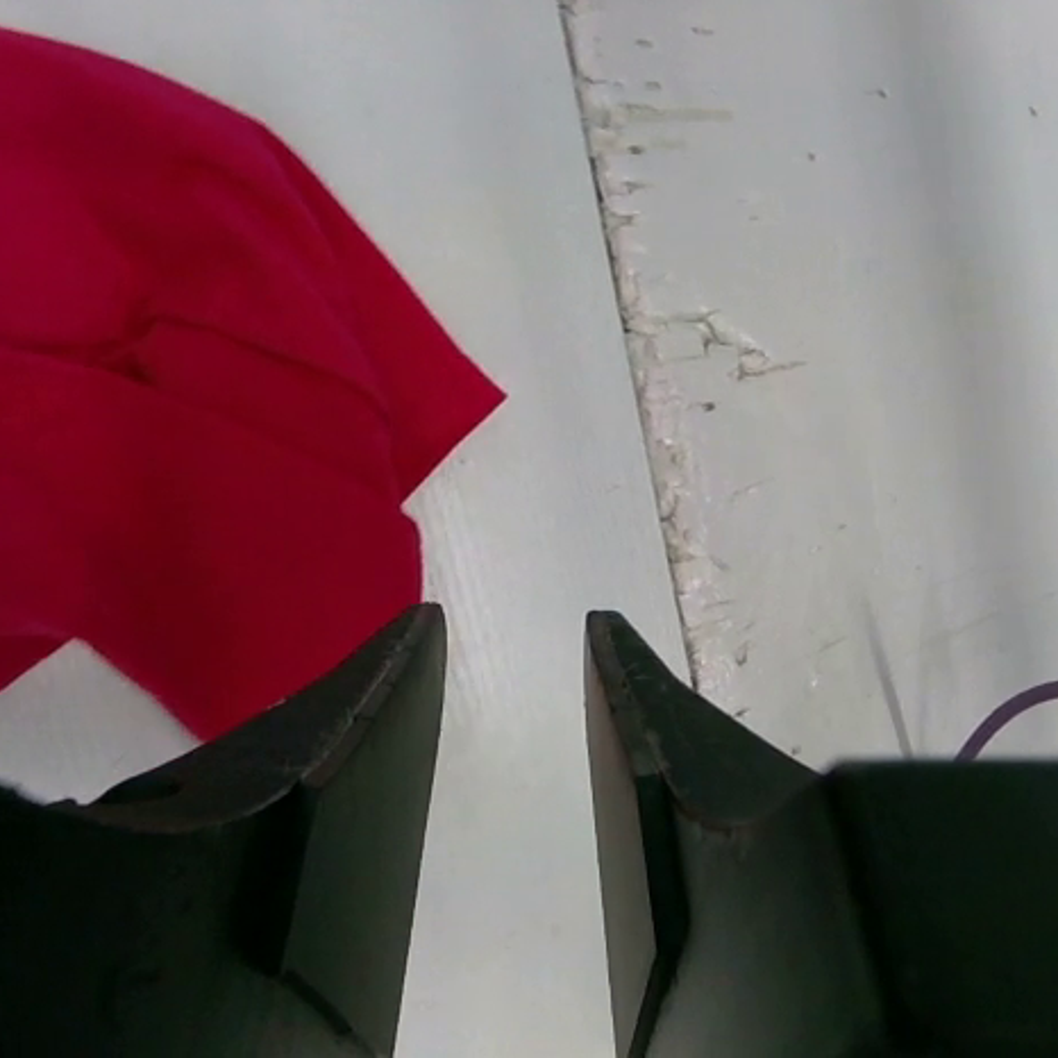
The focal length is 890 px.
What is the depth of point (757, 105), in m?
0.395
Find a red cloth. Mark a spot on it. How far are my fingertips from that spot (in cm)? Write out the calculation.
Where the fingertips would meet: at (513, 628), depth ≈ 14.9 cm
Red cloth: at (144, 398), depth ≈ 27.9 cm
Forward = object depth - fingertip depth = 27.9 - 14.9 = 13.0 cm
Right of the fingertips ≈ -12.2 cm
Down from the fingertips ≈ -5.8 cm
Total distance = √(forward² + right² + down²) = √(13.0² + (-12.2)² + (-5.8)²) = 18.7 cm
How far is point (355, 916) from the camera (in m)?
0.093
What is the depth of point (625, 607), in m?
0.361
